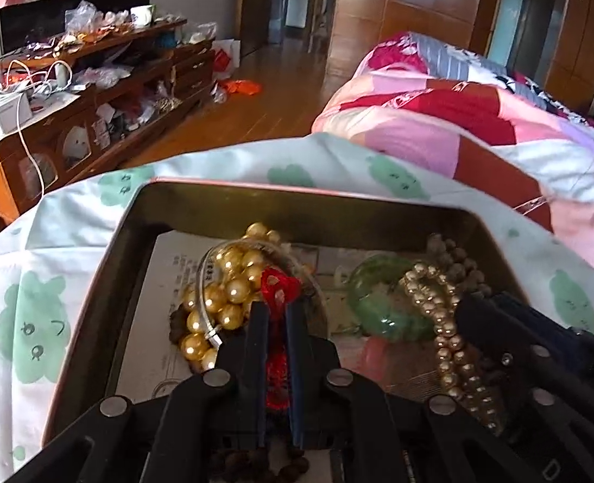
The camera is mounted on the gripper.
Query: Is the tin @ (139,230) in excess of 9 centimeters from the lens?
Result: yep
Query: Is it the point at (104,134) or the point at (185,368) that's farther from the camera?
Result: point at (104,134)
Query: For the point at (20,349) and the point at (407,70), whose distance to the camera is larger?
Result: point at (407,70)
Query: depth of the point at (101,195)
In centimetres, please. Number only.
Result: 20.0
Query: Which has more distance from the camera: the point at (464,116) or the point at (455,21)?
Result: point at (455,21)
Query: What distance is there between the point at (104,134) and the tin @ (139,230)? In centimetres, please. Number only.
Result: 122.7
